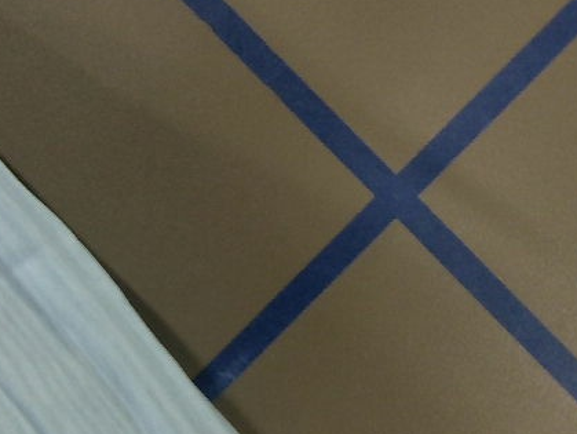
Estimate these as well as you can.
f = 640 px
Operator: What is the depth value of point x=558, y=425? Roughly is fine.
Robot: 22 centimeters
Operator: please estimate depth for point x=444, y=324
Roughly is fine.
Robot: 22 centimeters
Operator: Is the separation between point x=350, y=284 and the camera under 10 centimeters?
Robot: no
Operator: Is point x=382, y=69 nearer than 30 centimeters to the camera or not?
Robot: yes
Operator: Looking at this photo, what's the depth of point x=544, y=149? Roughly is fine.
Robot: 22 centimeters
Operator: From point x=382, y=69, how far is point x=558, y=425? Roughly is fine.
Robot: 13 centimeters
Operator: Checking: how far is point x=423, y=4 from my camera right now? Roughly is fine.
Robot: 21 centimeters
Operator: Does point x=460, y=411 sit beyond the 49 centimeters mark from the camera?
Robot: no
